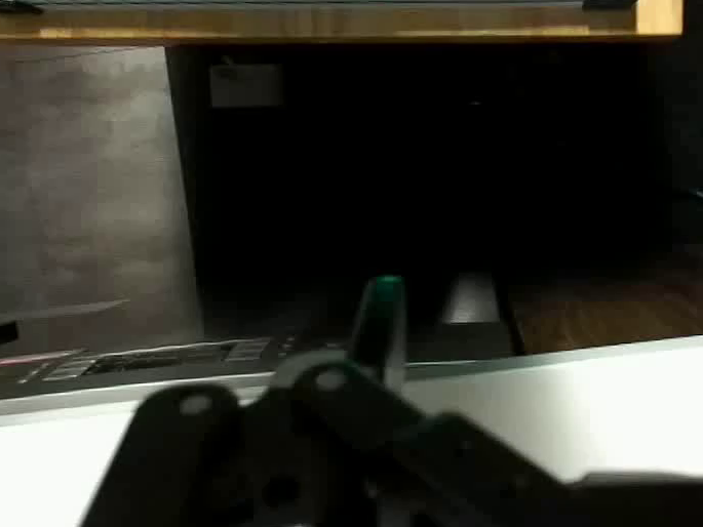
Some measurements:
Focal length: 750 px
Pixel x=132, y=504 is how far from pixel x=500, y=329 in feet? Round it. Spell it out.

two feet

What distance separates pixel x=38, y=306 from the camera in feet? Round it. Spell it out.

five feet

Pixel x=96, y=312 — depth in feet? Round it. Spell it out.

five feet

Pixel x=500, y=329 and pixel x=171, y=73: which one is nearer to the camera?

pixel x=500, y=329

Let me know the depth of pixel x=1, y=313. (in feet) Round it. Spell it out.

five feet

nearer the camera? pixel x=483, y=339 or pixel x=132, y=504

pixel x=132, y=504

